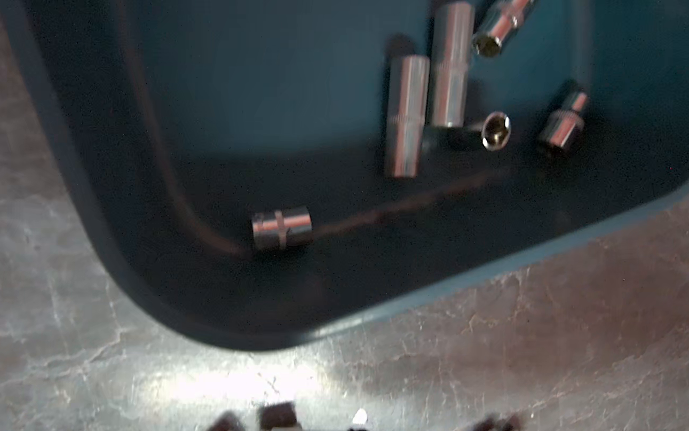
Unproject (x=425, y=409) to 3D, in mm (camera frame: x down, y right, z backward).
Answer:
(110, 48, -214)

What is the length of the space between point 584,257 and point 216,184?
22.7cm

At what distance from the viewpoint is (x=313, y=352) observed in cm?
18.3

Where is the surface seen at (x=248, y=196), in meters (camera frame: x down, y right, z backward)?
(-0.007, -0.043, -0.158)

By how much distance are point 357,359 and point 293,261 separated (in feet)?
0.241

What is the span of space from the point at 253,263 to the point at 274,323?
0.150 feet

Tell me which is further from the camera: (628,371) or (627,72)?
(628,371)

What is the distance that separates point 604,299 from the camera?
9.97 inches

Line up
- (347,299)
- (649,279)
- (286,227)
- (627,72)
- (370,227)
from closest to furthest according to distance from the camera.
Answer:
(347,299), (286,227), (370,227), (627,72), (649,279)

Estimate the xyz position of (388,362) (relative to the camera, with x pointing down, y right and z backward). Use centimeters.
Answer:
(7.8, 2.4, -20.1)

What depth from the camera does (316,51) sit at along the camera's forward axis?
0.533ft

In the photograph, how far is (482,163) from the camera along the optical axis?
199 millimetres

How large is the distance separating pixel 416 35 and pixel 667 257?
0.769 ft

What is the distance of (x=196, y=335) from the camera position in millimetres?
97

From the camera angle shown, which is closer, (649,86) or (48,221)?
(48,221)

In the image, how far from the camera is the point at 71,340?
0.466ft

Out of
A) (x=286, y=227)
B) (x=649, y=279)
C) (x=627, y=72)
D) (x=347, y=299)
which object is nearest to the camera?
(x=347, y=299)

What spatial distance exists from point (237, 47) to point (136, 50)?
39 millimetres

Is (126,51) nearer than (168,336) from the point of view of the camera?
Yes

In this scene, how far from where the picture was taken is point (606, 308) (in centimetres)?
25.5

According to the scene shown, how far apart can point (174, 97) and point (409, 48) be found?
10.7 cm

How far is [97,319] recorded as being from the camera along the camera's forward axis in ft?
0.475

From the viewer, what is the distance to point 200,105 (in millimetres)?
147
